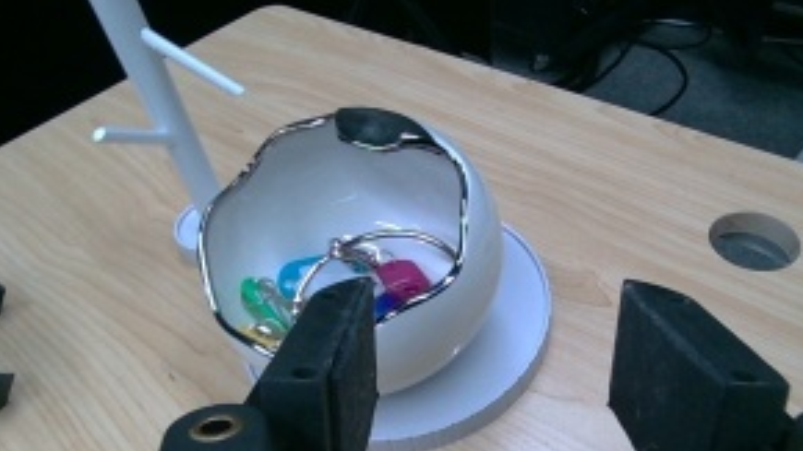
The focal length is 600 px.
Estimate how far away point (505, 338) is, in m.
0.305
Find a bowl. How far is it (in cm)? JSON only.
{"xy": [355, 200], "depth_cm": 32.0}
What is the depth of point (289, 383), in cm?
7.4
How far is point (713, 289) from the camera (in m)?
0.329
